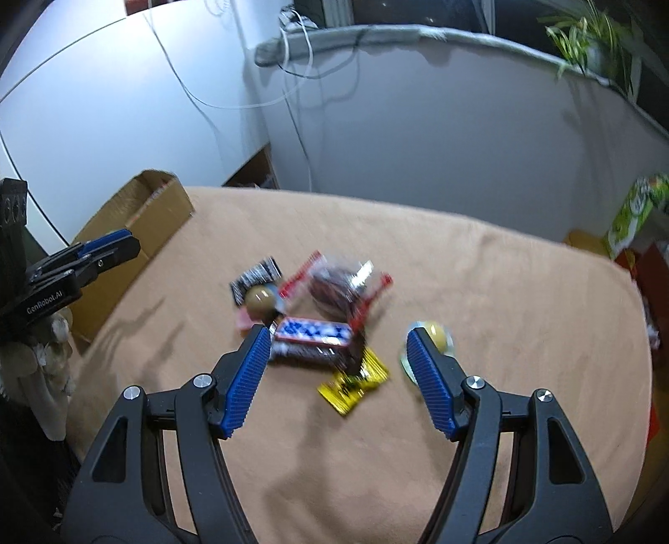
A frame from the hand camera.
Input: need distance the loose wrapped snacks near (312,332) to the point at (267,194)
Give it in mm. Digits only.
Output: 210
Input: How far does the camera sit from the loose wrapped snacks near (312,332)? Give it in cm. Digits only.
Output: 17.7
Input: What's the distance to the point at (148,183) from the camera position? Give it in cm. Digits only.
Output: 35.8
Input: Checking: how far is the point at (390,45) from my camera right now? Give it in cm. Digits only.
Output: 39.9
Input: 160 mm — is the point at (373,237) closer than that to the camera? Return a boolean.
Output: false
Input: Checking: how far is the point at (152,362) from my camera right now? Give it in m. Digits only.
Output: 0.190
